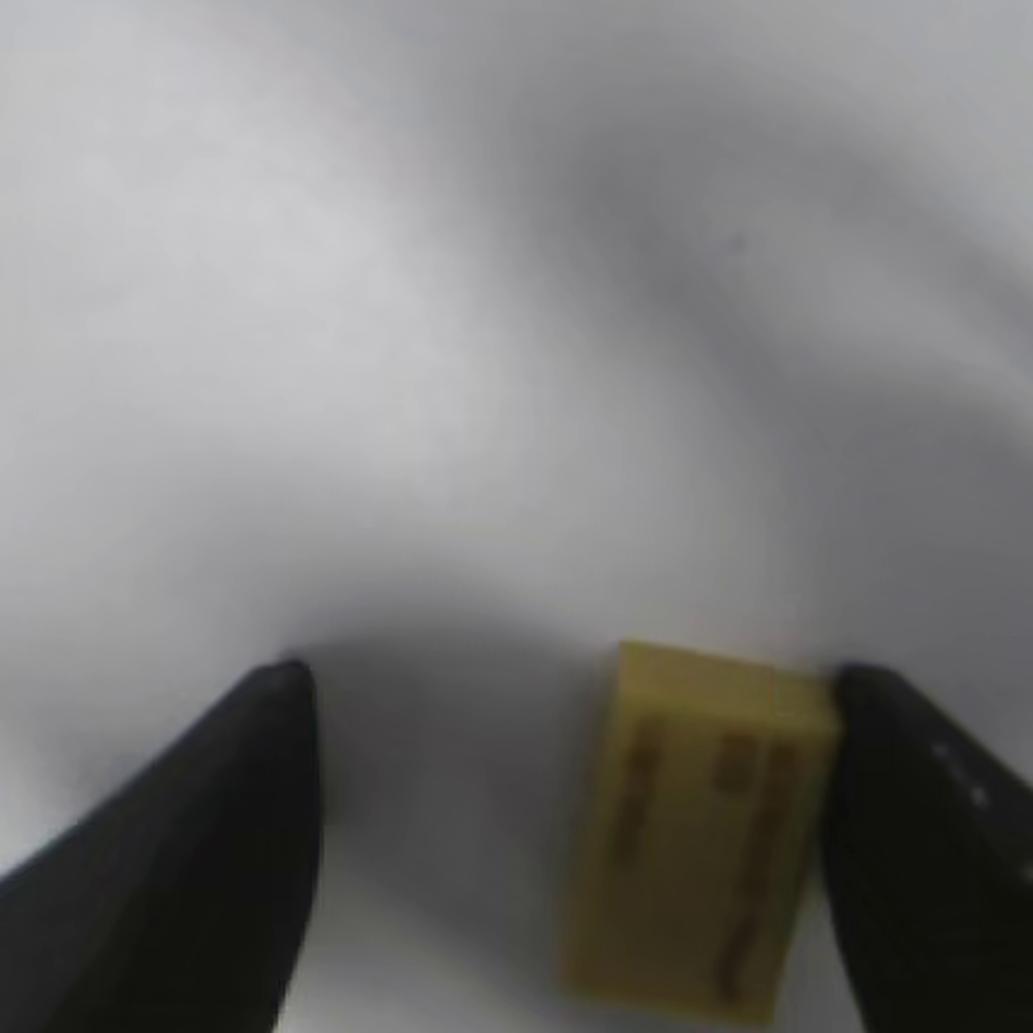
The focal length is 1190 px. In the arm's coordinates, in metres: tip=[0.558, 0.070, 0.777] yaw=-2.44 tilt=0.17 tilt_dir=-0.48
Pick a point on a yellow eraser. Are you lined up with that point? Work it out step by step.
Yellow eraser: at (705, 862)
Going straight down, the gripper lands at: (569, 771)
Error right in the image: about 0.014 m
Error up in the image: about -0.004 m
Image right, in the arm's axes = (cos(yaw), sin(yaw)) = (cos(-2.44), sin(-2.44)) = (-0.764, -0.645)
Image up, in the arm's axes = (-sin(yaw), cos(yaw)) = (0.645, -0.764)
Move = error right * image right + error up * image up = 0.014 * (-0.764, -0.645) + (-0.004) * (0.645, -0.764) = (-0.013, -0.006) m
Target = tip + move = (0.558, 0.070) + (-0.013, -0.006) = (0.545, 0.064) m
Length of the move = sqrt((-0.013)^2 + (-0.006)^2) = 0.014 m
Lined up (within 0.02 m)? 0.014 < 0.02, so yes
